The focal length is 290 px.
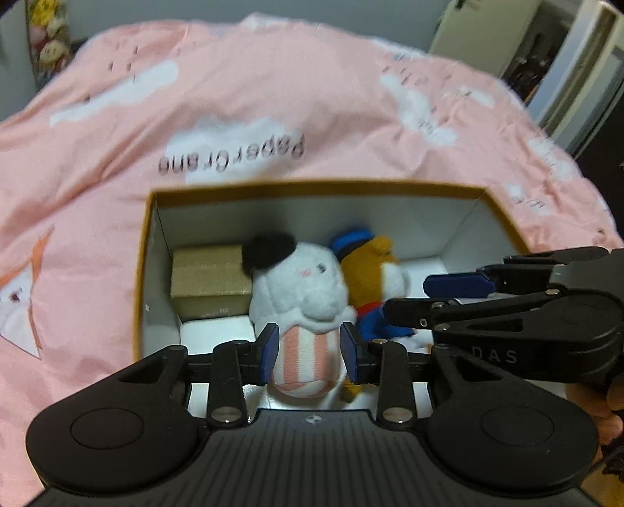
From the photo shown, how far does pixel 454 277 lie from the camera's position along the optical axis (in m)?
0.180

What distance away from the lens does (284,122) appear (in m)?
0.311

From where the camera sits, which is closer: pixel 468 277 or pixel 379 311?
pixel 468 277

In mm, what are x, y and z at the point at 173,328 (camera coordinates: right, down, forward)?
(-95, 46, 179)

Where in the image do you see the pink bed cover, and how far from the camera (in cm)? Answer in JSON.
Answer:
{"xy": [273, 98], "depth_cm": 31.1}

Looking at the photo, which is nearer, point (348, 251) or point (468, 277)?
point (468, 277)

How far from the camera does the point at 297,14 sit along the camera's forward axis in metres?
1.240

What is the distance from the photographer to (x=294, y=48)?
340mm

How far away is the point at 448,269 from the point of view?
12.57 inches

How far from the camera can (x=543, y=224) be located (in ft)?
1.236

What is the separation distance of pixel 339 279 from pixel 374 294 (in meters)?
0.029

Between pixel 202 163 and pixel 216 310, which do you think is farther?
pixel 202 163

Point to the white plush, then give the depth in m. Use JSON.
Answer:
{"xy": [300, 281], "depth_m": 0.191}

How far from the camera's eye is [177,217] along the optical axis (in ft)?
0.594

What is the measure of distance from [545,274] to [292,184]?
0.174 metres

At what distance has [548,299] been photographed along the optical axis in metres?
0.100

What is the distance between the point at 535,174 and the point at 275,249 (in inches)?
25.89

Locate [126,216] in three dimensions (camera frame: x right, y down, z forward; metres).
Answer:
(-0.186, -0.044, 0.243)

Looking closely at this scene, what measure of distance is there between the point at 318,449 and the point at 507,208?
1.519 feet
